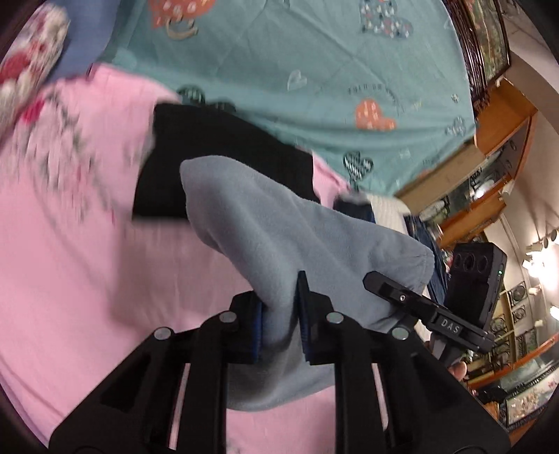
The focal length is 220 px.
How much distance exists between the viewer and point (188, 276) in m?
0.27

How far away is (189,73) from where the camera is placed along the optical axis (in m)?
0.35

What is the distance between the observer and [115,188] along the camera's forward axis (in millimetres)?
232

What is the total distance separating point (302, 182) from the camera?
343 millimetres

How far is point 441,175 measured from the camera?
0.87 m

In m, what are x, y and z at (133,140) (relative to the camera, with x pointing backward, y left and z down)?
(-0.267, 0.233, -0.130)

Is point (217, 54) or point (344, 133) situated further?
point (344, 133)

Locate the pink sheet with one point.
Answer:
(70,279)

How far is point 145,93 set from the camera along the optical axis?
28.9cm

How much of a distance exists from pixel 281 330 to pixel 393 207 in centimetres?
75.7

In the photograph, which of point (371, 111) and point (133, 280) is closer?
point (133, 280)

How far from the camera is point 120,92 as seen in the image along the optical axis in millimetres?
257

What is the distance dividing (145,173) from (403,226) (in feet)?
2.51

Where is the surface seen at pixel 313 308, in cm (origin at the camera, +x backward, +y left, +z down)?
(-8.7, -1.5, 3.7)

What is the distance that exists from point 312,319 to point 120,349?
0.23m

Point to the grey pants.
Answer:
(279, 240)

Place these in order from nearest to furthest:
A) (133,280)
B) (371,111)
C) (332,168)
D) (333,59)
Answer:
(133,280)
(333,59)
(371,111)
(332,168)

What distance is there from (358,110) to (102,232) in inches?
23.80

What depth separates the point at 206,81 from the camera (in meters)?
0.38
